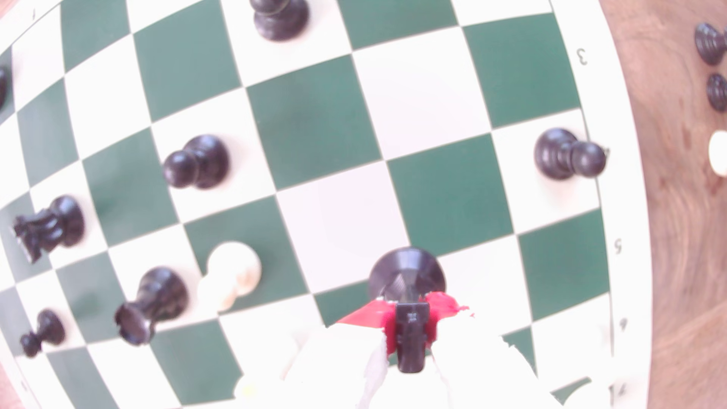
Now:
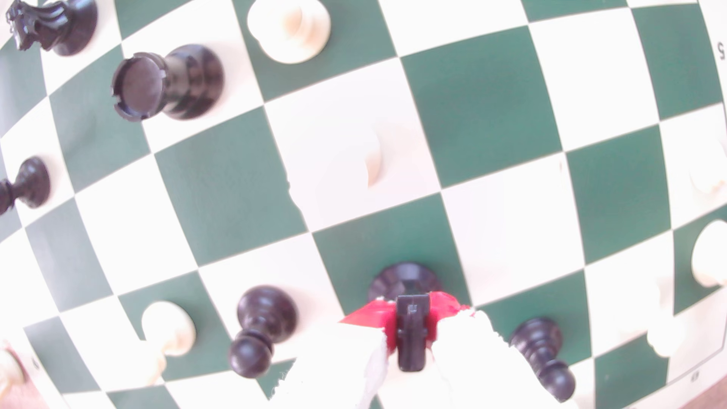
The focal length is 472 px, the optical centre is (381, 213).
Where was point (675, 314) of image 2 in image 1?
out of view
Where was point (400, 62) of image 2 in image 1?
[311, 298]
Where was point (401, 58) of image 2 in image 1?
[312, 295]
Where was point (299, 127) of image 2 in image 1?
[242, 336]
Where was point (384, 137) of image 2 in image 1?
[301, 347]
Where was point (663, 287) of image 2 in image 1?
out of view
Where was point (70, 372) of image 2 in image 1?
out of view
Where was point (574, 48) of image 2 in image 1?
[453, 280]
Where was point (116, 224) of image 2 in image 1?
[120, 373]
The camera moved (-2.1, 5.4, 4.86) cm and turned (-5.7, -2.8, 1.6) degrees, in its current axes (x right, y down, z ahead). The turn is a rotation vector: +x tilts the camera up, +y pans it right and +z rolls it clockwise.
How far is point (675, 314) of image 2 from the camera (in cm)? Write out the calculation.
Same point in image 1: out of view, so can't triangulate
Estimated depth ≈ 14.2 cm
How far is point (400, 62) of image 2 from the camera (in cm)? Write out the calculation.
Same point in image 1: (311, 298)
Lens distortion: too large to triangulate
Estimated depth ≈ 11.7 cm
